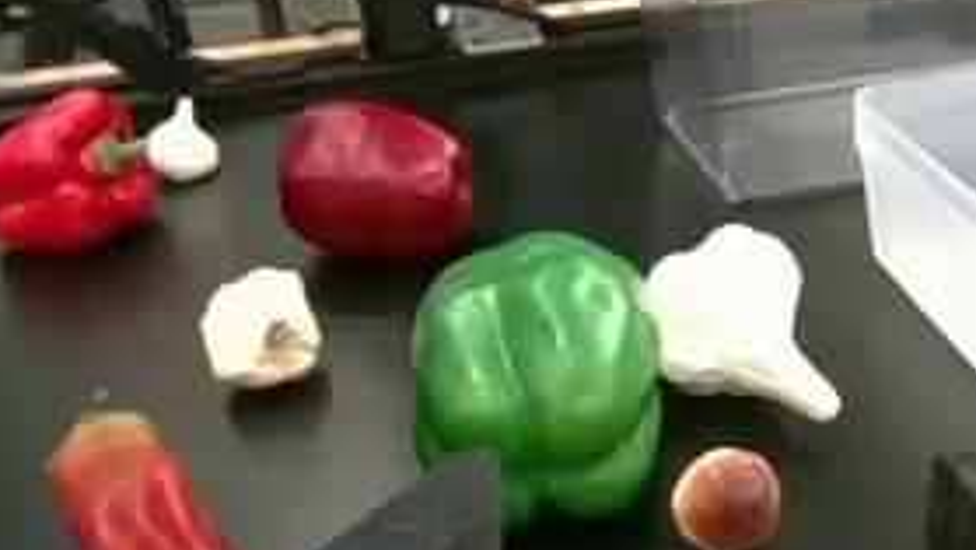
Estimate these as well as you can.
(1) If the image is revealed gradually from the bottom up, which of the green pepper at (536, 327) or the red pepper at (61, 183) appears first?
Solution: the green pepper
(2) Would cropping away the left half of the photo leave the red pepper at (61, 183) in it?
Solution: no
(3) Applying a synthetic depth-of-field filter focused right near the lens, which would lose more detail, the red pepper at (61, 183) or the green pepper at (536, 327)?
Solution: the red pepper
